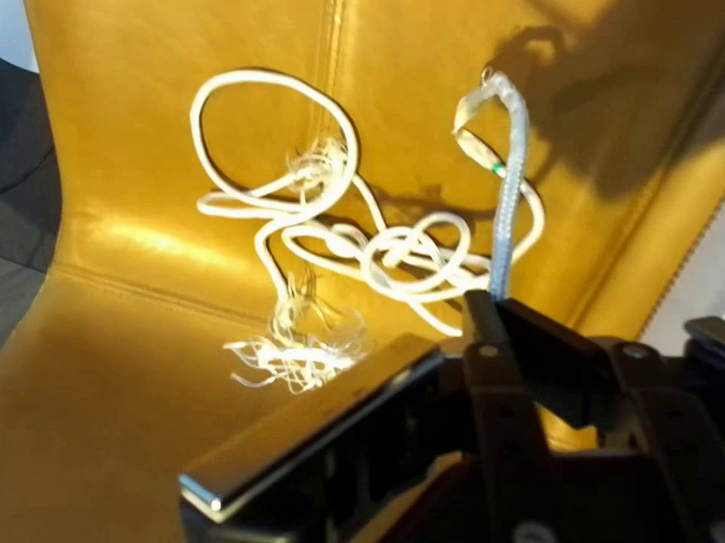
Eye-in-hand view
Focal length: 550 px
I want to know how far point x=402, y=367 is from the camera. (Unit: centimeters)
11.6
What depth does the camera see point x=711, y=62 at? (Unit: centimeters)
28.3
Does point x=75, y=28 appear closer to the camera than point x=630, y=56 in this picture? True or false?
False
